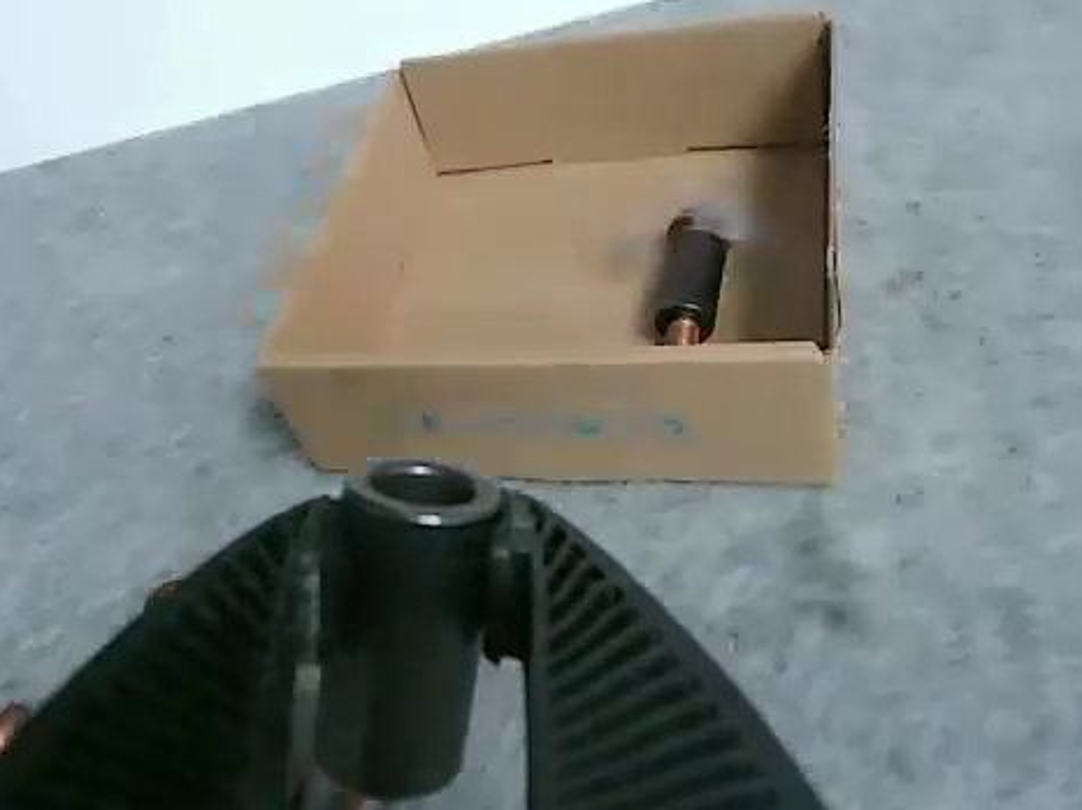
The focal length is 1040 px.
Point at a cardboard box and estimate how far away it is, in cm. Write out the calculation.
Location: (458, 326)
Edge pixels: (312, 248), (834, 248)
Apparent size = 834 - 312 = 522 px
Physical size: about 16.5 cm
Depth = focal length * physical size / apparent size = 1040 * 16.5 / 522 = 32.9 cm
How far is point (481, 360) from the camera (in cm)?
27.1
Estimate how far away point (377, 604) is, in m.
0.119
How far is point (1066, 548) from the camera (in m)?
0.245
